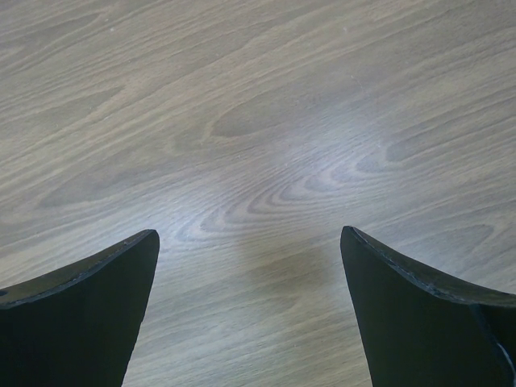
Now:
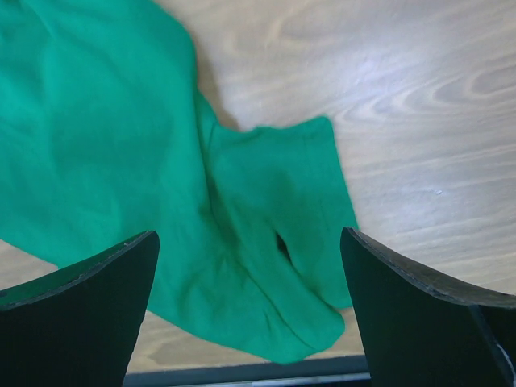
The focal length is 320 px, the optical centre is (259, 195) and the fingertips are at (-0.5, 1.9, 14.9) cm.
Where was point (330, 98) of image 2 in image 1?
[266, 182]
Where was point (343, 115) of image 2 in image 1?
[280, 195]
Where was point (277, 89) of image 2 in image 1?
[216, 180]
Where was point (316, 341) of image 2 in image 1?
out of view
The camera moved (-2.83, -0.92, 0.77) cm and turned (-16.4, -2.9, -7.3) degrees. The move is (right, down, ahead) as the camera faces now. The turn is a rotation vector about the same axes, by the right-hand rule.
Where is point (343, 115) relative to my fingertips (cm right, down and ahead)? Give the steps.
Match in image 1: (280, 195)
Lens distortion: small
Without the rotation = (280, 195) rotated by (16.4, 2.9, 7.3) degrees = (303, 105)
Parallax in x = 303 - 343 = -40 px
Pixels from centre = 303 - 259 = 44 px
Depth = (focal length × move right - pixels from centre × move ahead) / parallax = (320 × (-2.83) - 44 × 0.77) / (-40) = (-905.6 - 33.88) / (-40) = -939.48 / (-40) = 23.5 cm
Right of the camera = (x - centre x) × depth / focal length = (343 - 259) × 23.5 / 320 = 6.2 cm
Down from the camera = (y - centre y) × depth / focal length = (115 - 195) × 23.5 / 320 = -5.9 cm
Offset = (right, down, depth) - fingertips = (6.2, -5.9, 23.5) - (-0.5, 1.9, 14.9) = (6.7, -7.8, 8.6) cm
Is that point where the fingertips would close? no
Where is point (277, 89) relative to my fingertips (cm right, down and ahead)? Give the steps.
Match in image 1: (216, 180)
Lens distortion: small
Without the rotation = (216, 180) rotated by (16.4, 2.9, 7.3) degrees = (239, 80)
Parallax in x = 239 - 277 = -38 px
Pixels from centre = 239 - 259 = -20 px
Depth = (focal length × move right - pixels from centre × move ahead) / parallax = (320 × (-2.83) - (-20) × 0.77) / (-38) = (-905.6 - (-15.4)) / (-38) = -890.2 / (-38) = 23.4 cm
Right of the camera = (x - centre x) × depth / focal length = (277 - 259) × 23.4 / 320 = 1.3 cm
Down from the camera = (y - centre y) × depth / focal length = (89 - 195) × 23.4 / 320 = -7.8 cm
Offset = (right, down, depth) - fingertips = (1.3, -7.8, 23.4) - (-0.5, 1.9, 14.9) = (1.8, -9.7, 8.5) cm
Is that point where the fingertips would close? no
